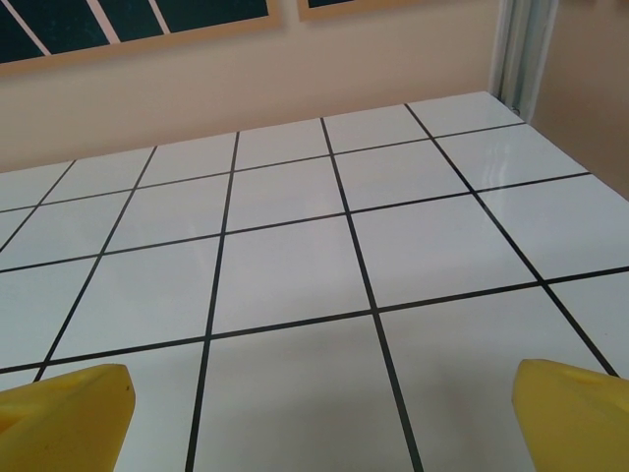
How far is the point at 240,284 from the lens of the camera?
0.260m

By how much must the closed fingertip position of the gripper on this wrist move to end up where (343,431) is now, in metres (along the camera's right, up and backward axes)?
(0.011, -0.053, -0.084)

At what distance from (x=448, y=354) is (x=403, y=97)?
0.361 metres

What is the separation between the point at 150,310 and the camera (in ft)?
0.830

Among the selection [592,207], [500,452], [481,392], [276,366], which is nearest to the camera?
[500,452]

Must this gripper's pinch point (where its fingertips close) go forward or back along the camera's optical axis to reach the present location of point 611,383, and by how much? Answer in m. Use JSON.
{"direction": "back", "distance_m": 0.018}

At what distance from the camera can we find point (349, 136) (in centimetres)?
41.0

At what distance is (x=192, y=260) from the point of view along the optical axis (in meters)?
0.287

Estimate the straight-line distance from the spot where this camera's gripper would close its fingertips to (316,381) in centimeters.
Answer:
11.2

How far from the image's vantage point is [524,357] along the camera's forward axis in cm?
19.2

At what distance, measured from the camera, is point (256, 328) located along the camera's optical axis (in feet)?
0.753

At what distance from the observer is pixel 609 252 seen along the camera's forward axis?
0.238m

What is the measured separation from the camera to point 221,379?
0.679 ft

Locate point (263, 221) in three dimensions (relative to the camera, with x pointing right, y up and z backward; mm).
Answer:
(-40, 15, -313)

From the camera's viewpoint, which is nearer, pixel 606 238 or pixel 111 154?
pixel 606 238

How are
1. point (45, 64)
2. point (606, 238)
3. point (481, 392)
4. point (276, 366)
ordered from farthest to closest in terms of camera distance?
point (45, 64) > point (606, 238) > point (276, 366) > point (481, 392)

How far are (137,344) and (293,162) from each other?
0.222 m

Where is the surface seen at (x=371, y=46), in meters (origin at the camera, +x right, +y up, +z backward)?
(0.064, 0.217, -0.433)

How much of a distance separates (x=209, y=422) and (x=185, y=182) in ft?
0.827

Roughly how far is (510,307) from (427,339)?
5.3 centimetres

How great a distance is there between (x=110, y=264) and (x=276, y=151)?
7.63 inches

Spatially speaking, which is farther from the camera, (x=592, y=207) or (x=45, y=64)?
(x=45, y=64)

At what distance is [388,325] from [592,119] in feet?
1.020

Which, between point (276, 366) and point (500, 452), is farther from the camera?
point (276, 366)

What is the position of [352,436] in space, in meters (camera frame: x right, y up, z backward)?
(0.017, -0.089, -0.175)

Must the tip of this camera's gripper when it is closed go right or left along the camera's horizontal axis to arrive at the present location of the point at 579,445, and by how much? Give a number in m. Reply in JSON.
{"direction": "right", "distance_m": 0.047}

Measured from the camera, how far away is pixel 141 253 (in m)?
0.303
